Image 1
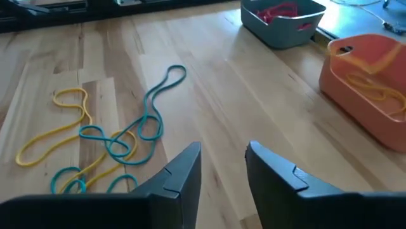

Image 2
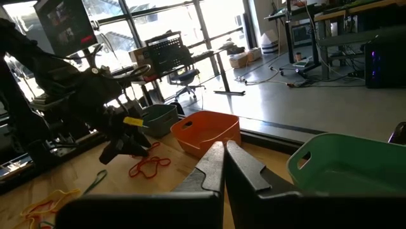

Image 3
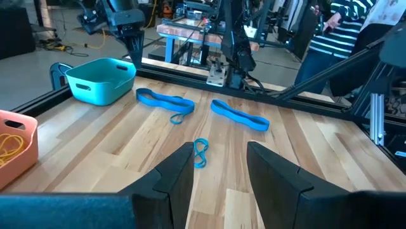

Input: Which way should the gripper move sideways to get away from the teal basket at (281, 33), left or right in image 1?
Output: Left.
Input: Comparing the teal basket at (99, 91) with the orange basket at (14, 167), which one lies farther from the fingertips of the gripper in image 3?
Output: The teal basket.
